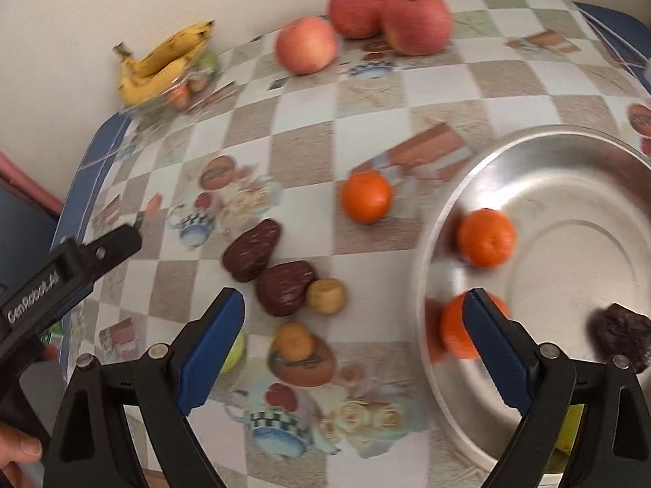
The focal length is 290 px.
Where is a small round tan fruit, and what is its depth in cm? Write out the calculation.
Pixel: (327, 295)
Edge pixels: (306, 296), (346, 296)
Span in the image = 346 − 306 = 40 px
Physical span ≈ 2.5 cm
Depth = focal length × physical span ÷ span in the image = 290 × 2.5 ÷ 40 = 18.1 cm
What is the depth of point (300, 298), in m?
0.178
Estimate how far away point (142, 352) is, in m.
0.209
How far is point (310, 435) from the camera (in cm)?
14.9
